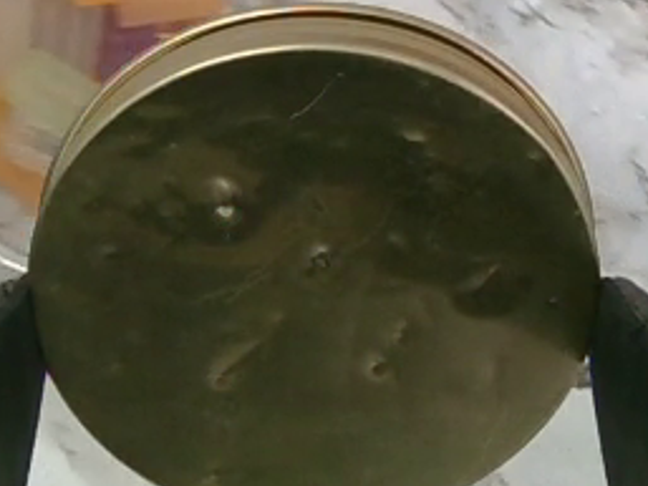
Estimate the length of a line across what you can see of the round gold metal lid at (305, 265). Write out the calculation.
Physical size ≈ 8.0 cm
Edge pixels: (31, 265), (596, 265)
Size in the image = 596 − 31 = 565 px
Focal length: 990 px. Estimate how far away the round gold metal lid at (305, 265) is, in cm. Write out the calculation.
Distance from the camera = focal length × physical size / size in the image = 990 × 8.0 / 565 = 14.0 cm
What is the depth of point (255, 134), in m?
0.133
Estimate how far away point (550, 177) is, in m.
0.136
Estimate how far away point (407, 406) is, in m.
0.150
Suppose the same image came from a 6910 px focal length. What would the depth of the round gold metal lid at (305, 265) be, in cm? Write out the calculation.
Distance from the camera = focal length × physical size / size in the image = 6910 × 8.0 / 565 = 97.8 cm
